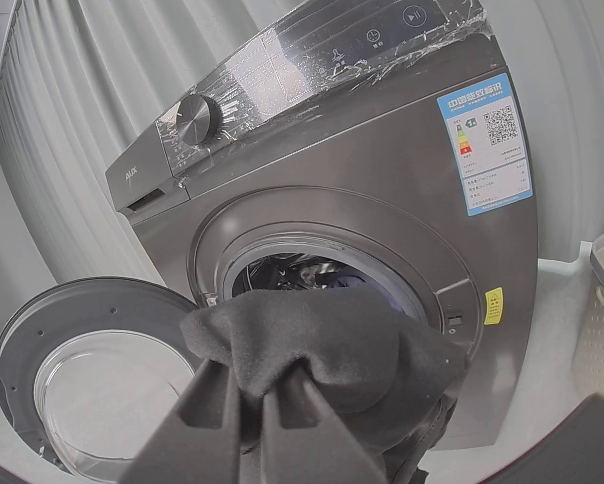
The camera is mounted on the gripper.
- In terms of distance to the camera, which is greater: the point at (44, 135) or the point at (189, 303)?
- My answer is the point at (44, 135).
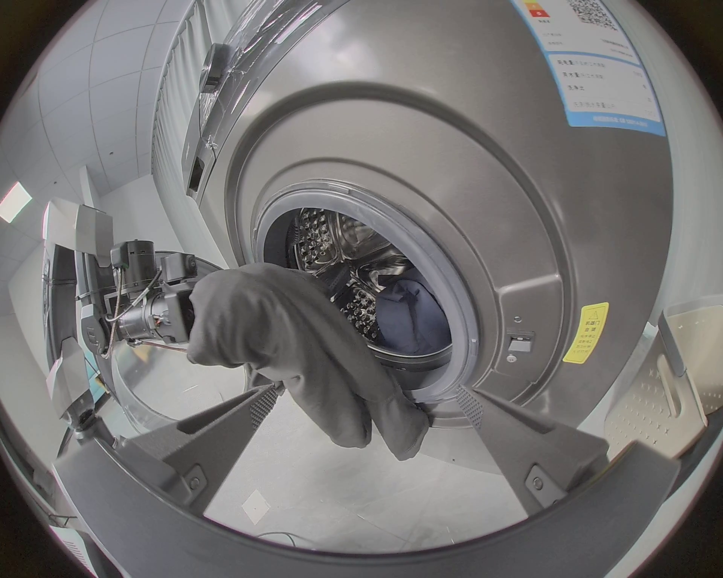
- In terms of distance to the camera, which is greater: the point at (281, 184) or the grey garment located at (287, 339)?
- My answer is the point at (281, 184).
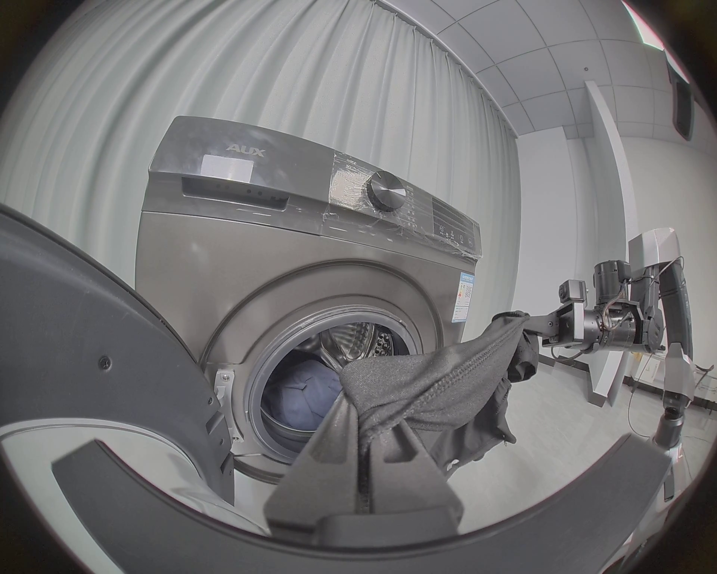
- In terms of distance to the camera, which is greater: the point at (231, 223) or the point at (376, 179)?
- My answer is the point at (376, 179).
